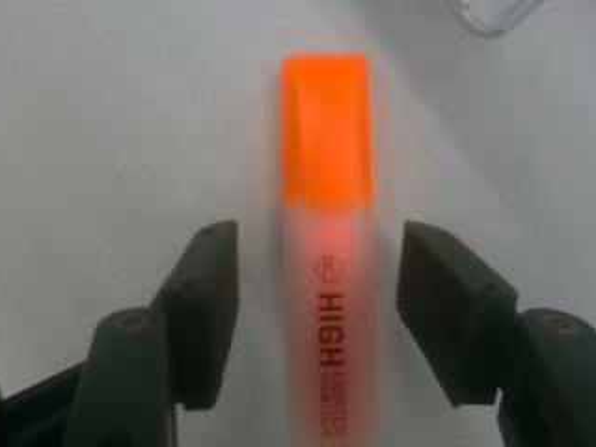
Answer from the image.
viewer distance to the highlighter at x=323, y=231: 105 millimeters
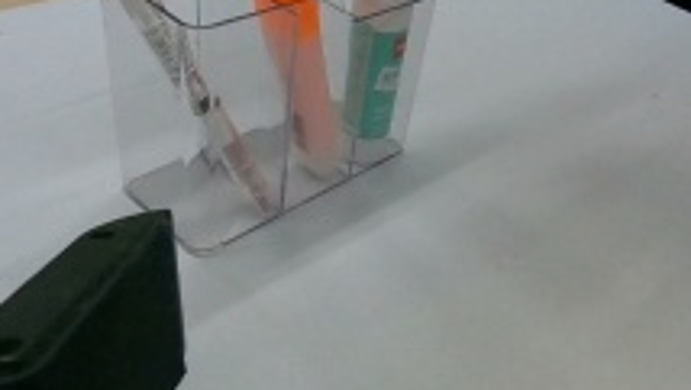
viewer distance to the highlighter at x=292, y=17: 246 millimeters
